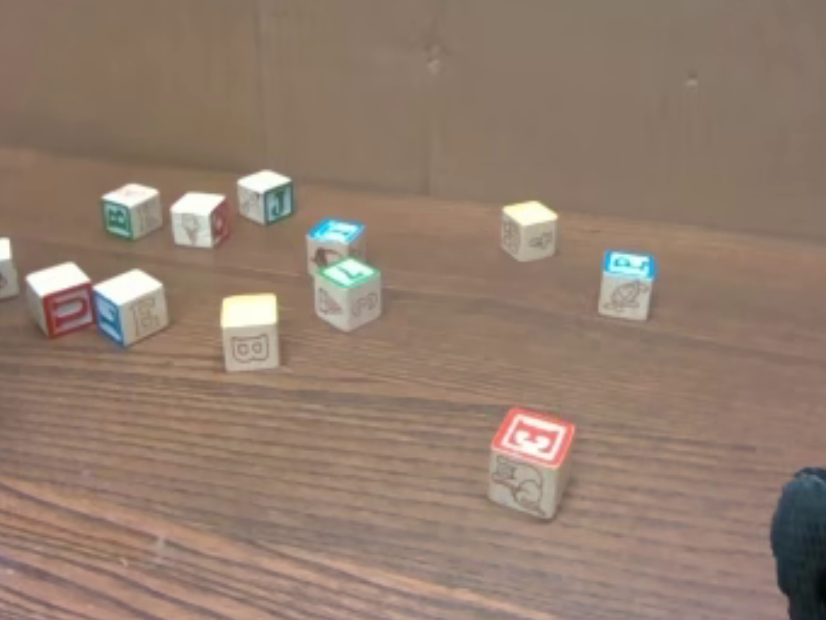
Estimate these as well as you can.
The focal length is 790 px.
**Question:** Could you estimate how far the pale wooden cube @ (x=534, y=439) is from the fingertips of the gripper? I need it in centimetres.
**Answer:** The fingertips are 25.4 centimeters from the pale wooden cube @ (x=534, y=439).

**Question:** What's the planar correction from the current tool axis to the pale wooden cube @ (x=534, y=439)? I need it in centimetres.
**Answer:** To line the gripper up with the pale wooden cube @ (x=534, y=439) in its own frame, it should move 5.6 centimeters to the right and 15.4 centimeters down.

